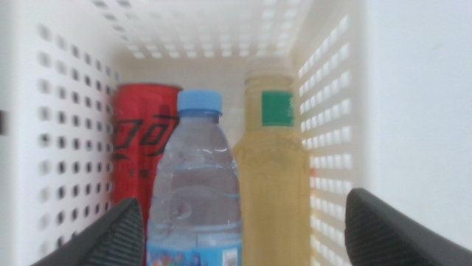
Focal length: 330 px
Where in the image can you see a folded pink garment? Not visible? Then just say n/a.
n/a
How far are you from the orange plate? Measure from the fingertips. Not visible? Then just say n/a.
n/a
Tell me the along-axis distance from the gripper's tips to the red can. Not visible? Then just say n/a.
5.3 inches
